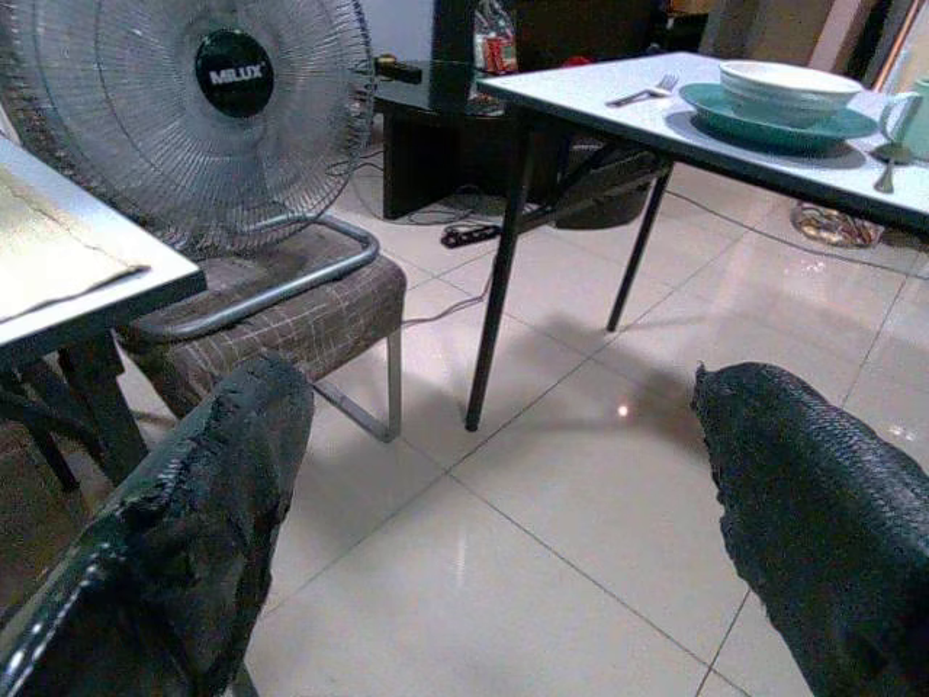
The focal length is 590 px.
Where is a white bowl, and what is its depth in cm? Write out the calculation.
Position in the image: (775, 93)
Edges: (722, 83), (844, 105)
Apparent span = sqrt((844 - 722)^2 + (105 - 83)^2) = 124 px
Physical span: about 12.7 cm
Distance from the camera = focal length * physical span / apparent span = 590 * 12.7 / 124 = 60.4 cm
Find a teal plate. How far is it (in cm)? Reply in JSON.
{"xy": [707, 98], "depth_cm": 69.2}
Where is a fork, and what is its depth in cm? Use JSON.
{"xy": [662, 90], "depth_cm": 83.3}
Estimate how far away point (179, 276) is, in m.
0.361
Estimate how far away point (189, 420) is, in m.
0.075
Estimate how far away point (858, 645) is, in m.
0.064
